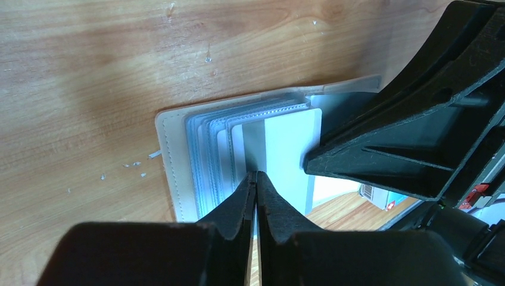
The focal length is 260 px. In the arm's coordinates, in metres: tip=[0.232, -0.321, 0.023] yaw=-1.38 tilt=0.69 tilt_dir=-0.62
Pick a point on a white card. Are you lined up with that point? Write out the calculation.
White card: at (289, 134)
Going straight down, the gripper lands at: (240, 162)
Error right in the picture ≈ 0.023 m
Error up in the picture ≈ 0.022 m
Picture right, in the arm's axes = (cos(yaw), sin(yaw)) = (cos(-1.38), sin(-1.38)) = (0.190, -0.982)
Picture up, in the arm's axes = (-sin(yaw), cos(yaw)) = (0.982, 0.190)
Move = error right × picture right + error up × picture up = 0.023 × (0.190, -0.982) + 0.022 × (0.982, 0.190) = (0.026, -0.018) m
Goal = tip + move = (0.232, -0.321) + (0.026, -0.018) = (0.258, -0.339) m
Distance to move = √(0.026² + (-0.018)²) = 0.032 m
Lined up (within 0.02 m)? 0.032 ≥ 0.02, so no
